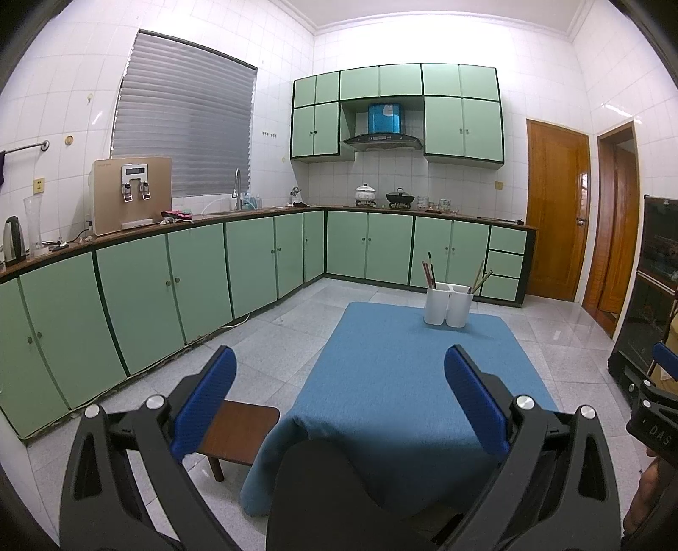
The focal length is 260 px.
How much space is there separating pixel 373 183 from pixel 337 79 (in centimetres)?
135.8

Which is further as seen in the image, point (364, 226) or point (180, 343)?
point (364, 226)

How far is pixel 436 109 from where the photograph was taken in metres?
2.02

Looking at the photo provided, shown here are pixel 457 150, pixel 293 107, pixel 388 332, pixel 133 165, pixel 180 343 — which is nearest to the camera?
pixel 388 332

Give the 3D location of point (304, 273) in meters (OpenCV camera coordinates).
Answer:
(-0.352, -0.045, 2.527)

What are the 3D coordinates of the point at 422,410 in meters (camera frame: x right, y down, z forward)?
(0.162, 0.263, 0.452)

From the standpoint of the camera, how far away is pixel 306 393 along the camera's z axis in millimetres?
503

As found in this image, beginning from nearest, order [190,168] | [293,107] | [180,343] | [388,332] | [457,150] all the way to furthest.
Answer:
[388,332]
[180,343]
[190,168]
[457,150]
[293,107]

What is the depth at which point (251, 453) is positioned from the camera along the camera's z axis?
1.861 feet

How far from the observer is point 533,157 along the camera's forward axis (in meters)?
2.07

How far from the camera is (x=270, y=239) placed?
1981mm

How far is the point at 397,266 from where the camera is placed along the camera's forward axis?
8.419 feet

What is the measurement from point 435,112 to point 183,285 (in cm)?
257.0

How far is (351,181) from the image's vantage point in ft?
10.06

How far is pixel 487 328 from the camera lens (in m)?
0.77

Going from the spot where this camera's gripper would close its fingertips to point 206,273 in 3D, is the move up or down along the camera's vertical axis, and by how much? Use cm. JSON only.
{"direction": "up", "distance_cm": 6.0}

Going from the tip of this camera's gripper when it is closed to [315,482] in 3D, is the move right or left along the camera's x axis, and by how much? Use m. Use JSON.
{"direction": "left", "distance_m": 0.037}

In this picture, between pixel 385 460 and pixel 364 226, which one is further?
pixel 364 226

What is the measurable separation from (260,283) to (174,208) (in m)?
0.92

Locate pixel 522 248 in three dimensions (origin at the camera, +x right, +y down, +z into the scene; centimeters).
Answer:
(168.6, -27.4, 197.4)

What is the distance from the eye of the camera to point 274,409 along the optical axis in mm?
752

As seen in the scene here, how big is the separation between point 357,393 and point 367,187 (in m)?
2.54

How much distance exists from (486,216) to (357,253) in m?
1.52

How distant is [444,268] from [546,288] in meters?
1.46

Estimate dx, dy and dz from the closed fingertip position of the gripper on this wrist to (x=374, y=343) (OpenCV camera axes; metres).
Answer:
(0.093, 0.147, 0.566)

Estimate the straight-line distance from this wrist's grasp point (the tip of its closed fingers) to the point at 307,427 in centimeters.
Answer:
39.4

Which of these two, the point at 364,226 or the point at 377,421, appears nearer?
the point at 377,421
